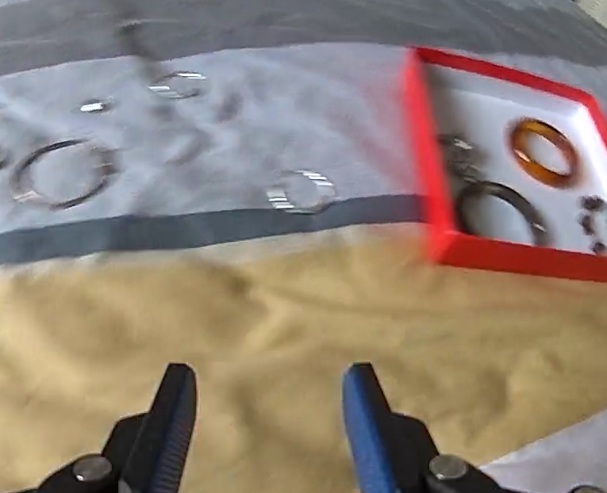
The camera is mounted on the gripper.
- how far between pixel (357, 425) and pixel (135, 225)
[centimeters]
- ~23 cm
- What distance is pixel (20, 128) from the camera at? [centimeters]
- ~32 cm
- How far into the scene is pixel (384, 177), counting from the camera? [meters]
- ~0.35 m
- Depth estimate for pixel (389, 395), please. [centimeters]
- ~25 cm
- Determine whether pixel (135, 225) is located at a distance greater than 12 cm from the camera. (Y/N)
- Y
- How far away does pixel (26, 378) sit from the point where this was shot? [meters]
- ~0.22 m
